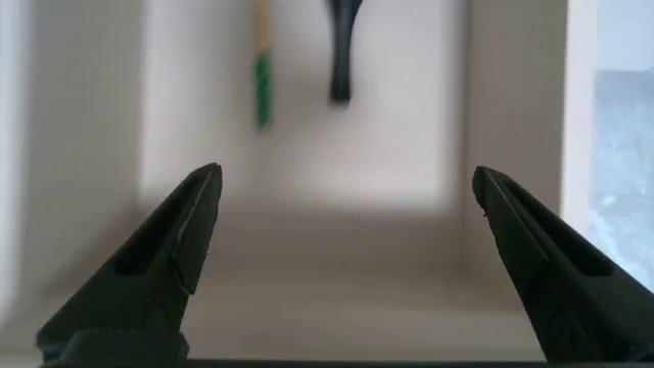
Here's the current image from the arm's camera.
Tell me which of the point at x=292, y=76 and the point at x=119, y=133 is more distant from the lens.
The point at x=292, y=76.

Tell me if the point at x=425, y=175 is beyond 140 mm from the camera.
Yes.

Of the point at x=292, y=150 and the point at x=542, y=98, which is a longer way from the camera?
The point at x=292, y=150.

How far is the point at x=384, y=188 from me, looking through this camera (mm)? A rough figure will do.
~355 mm.

